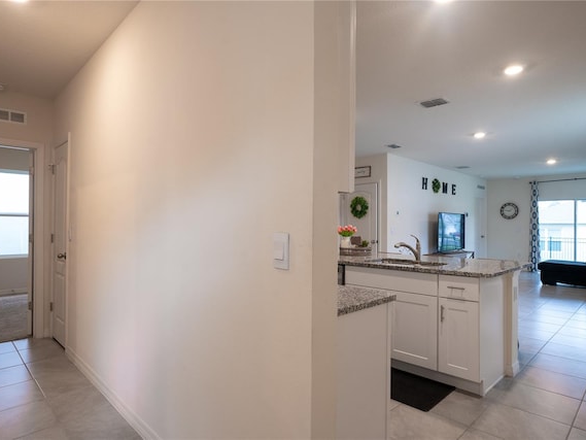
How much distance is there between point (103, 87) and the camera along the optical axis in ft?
8.62

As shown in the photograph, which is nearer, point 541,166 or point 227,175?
point 227,175

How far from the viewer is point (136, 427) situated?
2027 millimetres

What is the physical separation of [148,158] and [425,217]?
21.3ft

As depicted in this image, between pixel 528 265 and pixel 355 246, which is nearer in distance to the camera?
pixel 528 265

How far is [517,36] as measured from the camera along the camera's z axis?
235 centimetres

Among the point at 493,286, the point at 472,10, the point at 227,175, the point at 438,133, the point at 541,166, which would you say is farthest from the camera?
the point at 541,166

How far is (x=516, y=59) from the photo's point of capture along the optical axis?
268cm

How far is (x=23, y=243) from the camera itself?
19.9ft

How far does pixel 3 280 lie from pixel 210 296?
246 inches

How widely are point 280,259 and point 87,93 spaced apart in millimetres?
2751

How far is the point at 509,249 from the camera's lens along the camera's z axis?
31.1 feet

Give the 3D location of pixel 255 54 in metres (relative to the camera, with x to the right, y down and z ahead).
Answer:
(-0.14, -0.61, 1.26)

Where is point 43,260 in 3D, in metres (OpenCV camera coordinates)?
(-2.74, 0.44, 3.81)

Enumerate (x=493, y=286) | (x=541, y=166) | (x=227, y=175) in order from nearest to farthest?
(x=227, y=175), (x=493, y=286), (x=541, y=166)

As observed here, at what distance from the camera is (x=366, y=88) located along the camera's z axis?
3334 millimetres

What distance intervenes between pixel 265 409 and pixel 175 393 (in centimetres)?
74

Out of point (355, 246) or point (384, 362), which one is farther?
point (355, 246)

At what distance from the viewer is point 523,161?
6.90 metres

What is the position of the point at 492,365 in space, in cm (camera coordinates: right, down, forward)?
(155, 113, 263)

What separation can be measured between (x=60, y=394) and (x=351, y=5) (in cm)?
301

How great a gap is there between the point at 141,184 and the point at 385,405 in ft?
5.85

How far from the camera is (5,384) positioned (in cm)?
261
